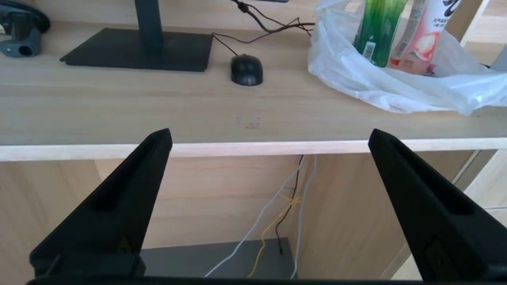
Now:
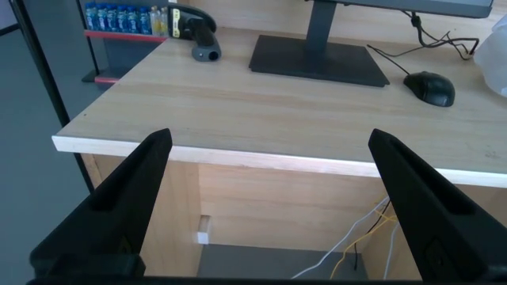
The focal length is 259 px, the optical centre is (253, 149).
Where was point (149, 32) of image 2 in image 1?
hidden
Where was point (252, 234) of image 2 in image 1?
[174, 233]
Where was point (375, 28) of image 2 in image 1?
[239, 18]
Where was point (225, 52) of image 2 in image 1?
[54, 47]
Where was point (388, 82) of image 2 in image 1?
[207, 67]
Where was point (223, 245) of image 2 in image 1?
[146, 248]
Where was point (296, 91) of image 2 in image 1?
[97, 81]
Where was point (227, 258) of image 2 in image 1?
[151, 260]
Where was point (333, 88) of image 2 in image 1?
[144, 75]
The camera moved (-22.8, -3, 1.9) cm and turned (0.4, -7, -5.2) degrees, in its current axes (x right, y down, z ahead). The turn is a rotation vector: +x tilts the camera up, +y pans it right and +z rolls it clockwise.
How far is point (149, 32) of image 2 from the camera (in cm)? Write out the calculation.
In image 1: hidden, so can't triangulate
Depth ≈ 141.2 cm
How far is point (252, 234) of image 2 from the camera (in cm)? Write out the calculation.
In image 1: (174, 233)
Lens distortion: small
Corrected for the turn = (174, 233) rotated by (-0.4, 7, 5.2) degrees = (200, 227)
Disparity in x = 200 − 252 = -52 px
Pixels from centre = 200 − 253 = -53 px
Depth = (focal length × move right − pixels from centre × move ahead) / disparity = (259 × (-22.8) − (-53) × 1.9) / (-52) = (-5905.2 − (-100.7)) / (-52) = -5804.5 / (-52) = 111.6 cm
